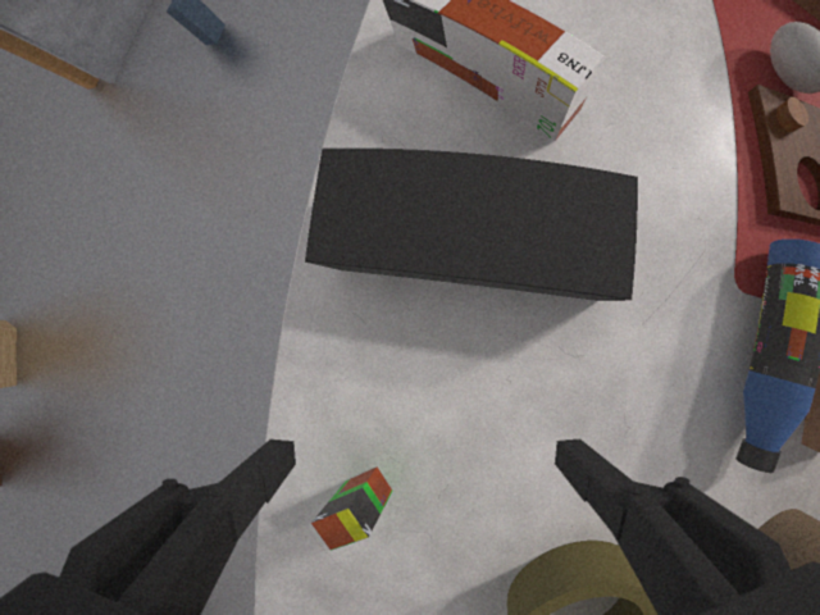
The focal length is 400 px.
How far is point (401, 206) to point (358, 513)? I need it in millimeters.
153
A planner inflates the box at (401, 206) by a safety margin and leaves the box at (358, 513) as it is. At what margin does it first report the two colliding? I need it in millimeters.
118
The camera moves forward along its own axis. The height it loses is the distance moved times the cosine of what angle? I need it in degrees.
10
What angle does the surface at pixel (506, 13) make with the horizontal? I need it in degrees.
0
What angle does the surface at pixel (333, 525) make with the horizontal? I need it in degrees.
0
